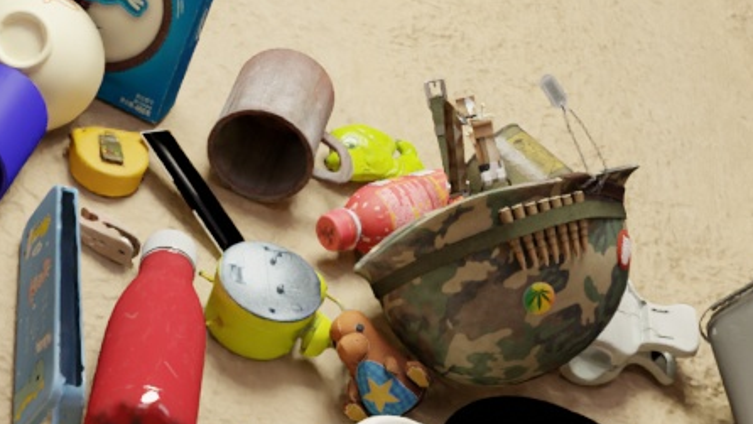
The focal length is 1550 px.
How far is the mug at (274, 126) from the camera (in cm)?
129.6
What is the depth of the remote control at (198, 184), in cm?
124.0
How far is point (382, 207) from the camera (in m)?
1.252
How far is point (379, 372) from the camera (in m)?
1.126
